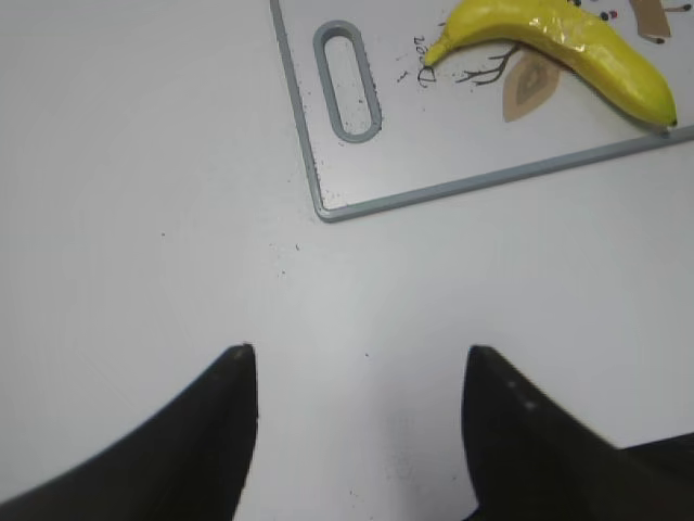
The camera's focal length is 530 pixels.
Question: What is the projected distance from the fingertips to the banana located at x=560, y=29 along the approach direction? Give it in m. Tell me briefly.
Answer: The banana located at x=560, y=29: 0.317 m.

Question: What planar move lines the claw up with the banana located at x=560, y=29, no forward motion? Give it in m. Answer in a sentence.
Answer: I'd say 0.148 m to the right and 0.082 m up.

